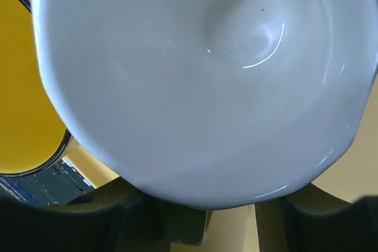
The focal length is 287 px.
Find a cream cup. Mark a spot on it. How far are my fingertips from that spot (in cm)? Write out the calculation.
Where the fingertips would meet: at (216, 148), depth: about 14.9 cm
Cream cup: at (209, 61), depth: about 10.1 cm
Ahead = object depth - fingertip depth = 10.1 - 14.9 = -4.8 cm
Right of the fingertips: about -0.1 cm
Down from the fingertips: about -3.7 cm
Total distance = sqrt(ahead^2 + right^2 + down^2) = sqrt((-4.8)^2 + (-0.1)^2 + (-3.7)^2) = 6.1 cm
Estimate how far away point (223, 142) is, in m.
0.089
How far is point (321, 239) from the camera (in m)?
0.049
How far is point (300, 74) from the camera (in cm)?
9.0
